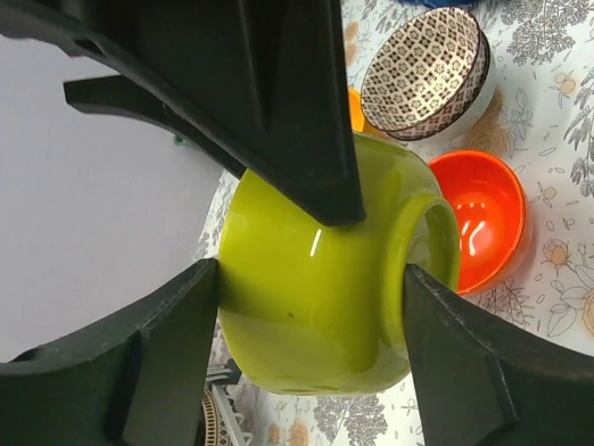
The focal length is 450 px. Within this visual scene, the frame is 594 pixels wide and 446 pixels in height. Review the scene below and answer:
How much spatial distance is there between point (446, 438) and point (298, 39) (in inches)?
3.69

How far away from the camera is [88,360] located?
6.9 centimetres

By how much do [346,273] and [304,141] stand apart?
0.041 metres

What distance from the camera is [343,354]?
133 millimetres

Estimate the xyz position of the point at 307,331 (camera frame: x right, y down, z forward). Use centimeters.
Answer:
(0.3, 3.2, 13.3)

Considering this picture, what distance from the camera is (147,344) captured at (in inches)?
3.45

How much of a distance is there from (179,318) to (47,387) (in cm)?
5.0

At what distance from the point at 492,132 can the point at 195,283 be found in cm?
33.8

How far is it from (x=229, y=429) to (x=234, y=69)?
0.398 m

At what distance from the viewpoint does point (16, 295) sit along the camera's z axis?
625 mm

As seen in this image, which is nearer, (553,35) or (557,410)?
(557,410)

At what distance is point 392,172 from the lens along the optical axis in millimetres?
145

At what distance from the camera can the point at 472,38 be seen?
35.3 cm

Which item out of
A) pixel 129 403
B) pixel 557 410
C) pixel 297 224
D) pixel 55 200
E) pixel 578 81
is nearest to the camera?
pixel 557 410

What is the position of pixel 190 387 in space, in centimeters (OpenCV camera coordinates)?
(-2.7, 4.2, 11.6)

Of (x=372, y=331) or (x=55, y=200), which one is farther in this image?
(x=55, y=200)

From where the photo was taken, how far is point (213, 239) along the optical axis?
70.3 cm

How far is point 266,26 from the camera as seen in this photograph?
0.099 metres

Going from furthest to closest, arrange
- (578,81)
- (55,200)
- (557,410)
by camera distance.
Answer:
1. (55,200)
2. (578,81)
3. (557,410)

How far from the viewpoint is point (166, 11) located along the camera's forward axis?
0.095 metres

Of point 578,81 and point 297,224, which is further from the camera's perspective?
point 578,81

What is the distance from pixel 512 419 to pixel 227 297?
98mm

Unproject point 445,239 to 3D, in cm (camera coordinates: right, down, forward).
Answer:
(5.8, 0.6, 17.2)
